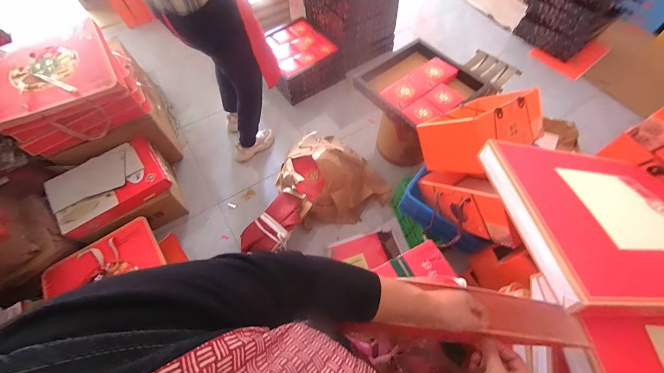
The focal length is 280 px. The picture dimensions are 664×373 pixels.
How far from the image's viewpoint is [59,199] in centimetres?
126.2

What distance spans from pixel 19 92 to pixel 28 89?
0.089 ft

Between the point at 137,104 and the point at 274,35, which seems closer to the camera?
the point at 137,104

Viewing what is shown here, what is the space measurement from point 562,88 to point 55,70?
9.306 ft

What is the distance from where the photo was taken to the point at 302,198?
1.271m

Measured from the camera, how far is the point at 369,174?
139.0 centimetres

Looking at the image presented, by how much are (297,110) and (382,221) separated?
2.894 feet

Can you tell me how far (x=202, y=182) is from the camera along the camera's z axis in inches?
61.36

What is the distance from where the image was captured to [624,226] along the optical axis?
2.198 feet

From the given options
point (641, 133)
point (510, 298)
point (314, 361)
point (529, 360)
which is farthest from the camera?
point (641, 133)

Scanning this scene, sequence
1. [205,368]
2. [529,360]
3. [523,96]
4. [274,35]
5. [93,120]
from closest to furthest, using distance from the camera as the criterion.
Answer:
1. [205,368]
2. [529,360]
3. [523,96]
4. [93,120]
5. [274,35]

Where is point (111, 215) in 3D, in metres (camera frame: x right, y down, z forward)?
(-0.935, 0.124, 1.207)

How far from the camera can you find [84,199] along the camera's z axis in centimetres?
120.4

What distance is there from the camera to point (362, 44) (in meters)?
1.815

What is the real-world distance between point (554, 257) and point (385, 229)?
868 millimetres

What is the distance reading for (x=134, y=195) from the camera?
1235 mm

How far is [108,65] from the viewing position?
110.6 centimetres

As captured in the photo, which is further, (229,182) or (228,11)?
(229,182)

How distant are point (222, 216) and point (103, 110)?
0.670m

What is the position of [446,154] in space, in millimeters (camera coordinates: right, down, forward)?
(415, -115, 1036)

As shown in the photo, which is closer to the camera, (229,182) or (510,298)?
(510,298)

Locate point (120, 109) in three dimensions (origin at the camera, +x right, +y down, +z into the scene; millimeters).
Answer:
(-896, -328, 1207)

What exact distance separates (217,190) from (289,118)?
2.051ft
